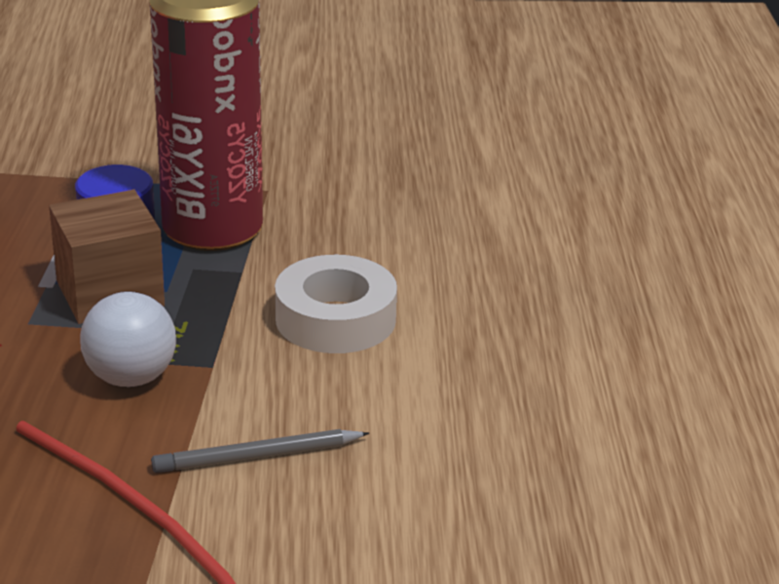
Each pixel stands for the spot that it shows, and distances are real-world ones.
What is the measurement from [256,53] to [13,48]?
0.308 meters

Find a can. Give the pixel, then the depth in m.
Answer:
(208,120), 0.815 m

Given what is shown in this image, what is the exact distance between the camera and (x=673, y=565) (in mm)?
665

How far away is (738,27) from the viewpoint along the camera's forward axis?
3.682 feet

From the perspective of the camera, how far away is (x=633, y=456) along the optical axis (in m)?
0.725

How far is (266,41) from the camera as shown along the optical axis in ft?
3.557

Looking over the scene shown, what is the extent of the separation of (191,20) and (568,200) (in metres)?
0.244

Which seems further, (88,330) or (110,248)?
(110,248)

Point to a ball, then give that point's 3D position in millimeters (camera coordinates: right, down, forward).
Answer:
(128, 339), at (-115, 21, 731)

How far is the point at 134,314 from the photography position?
73.5 cm

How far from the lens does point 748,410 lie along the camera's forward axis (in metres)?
0.755

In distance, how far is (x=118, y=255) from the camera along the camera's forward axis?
2.590 ft

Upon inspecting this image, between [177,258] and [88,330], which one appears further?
[177,258]

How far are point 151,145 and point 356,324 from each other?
0.238 meters

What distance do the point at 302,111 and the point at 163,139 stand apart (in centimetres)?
18.0

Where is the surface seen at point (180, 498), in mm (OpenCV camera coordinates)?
(-87, 86, 693)

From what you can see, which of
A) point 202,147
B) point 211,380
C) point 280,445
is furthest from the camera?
point 202,147

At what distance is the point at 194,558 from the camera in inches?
25.94

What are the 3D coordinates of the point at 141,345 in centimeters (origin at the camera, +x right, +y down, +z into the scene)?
(-10.9, 2.3, 73.3)
